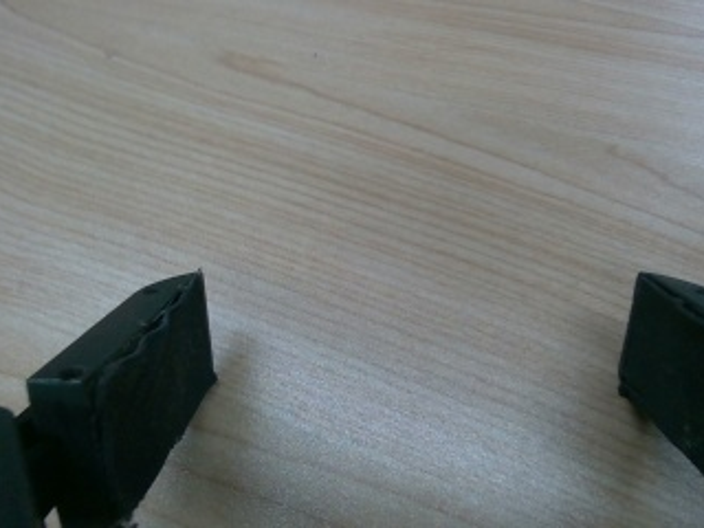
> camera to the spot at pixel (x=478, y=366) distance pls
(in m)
Around 0.099 m.
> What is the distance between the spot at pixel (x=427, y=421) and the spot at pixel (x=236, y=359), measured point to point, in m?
Around 0.042 m.
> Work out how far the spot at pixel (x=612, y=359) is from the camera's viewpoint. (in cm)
Around 9.8 cm.
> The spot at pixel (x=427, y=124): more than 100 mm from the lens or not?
Yes.
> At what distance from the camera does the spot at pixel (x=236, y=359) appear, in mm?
Around 103 mm.
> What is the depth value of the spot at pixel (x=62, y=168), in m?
Around 0.132 m.
